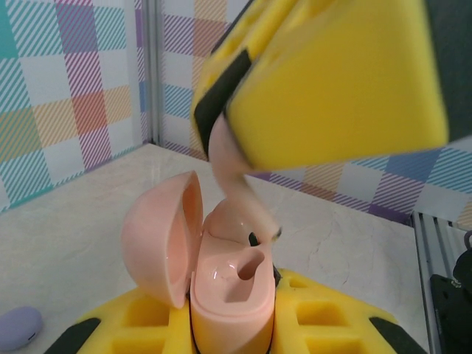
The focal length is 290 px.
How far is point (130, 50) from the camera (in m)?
0.737
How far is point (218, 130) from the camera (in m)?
0.059
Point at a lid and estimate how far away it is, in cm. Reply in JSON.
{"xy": [161, 234], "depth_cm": 6.1}
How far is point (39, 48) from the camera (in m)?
0.536
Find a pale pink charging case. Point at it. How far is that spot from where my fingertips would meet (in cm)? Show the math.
Where the fingertips would meet: at (234, 287), depth: about 9.3 cm
Pale pink charging case: at (231, 268), depth: about 7.5 cm
Forward = object depth - fingertip depth = 7.5 - 9.3 = -1.8 cm
Right of the fingertips: about -0.1 cm
Down from the fingertips: about -1.2 cm
Distance = sqrt(forward^2 + right^2 + down^2) = sqrt((-1.8)^2 + (-0.1)^2 + (-1.2)^2) = 2.2 cm
